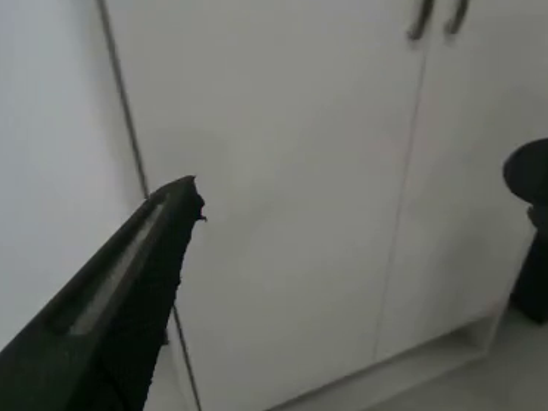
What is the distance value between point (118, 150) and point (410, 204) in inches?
11.25

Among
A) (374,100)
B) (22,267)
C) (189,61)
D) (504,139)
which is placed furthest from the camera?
(22,267)

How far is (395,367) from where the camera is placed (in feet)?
2.517

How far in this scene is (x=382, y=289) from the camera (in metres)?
0.551

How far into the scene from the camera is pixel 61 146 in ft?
1.861

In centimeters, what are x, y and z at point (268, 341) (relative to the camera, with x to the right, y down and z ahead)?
(-0.3, 14.2, 50.6)

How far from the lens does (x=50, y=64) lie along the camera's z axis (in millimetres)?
522

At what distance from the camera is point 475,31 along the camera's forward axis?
1.264ft

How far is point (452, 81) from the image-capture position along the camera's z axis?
1.332ft

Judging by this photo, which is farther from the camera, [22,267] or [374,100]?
[22,267]

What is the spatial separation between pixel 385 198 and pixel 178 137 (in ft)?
0.708

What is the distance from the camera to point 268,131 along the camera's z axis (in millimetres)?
356

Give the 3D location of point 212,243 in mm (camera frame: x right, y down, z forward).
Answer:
(-46, 30, 393)

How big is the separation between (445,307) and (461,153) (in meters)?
0.267

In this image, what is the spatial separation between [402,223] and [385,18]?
8.62 inches

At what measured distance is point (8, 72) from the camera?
0.513 meters

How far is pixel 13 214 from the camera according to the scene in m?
0.586

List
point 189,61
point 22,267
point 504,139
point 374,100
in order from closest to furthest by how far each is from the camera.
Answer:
point 189,61 → point 374,100 → point 504,139 → point 22,267

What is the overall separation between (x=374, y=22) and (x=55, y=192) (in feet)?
1.388

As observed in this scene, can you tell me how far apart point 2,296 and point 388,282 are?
1.548ft

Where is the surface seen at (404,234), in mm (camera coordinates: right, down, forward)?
(141, 31, 502)

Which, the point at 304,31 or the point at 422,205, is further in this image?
the point at 422,205
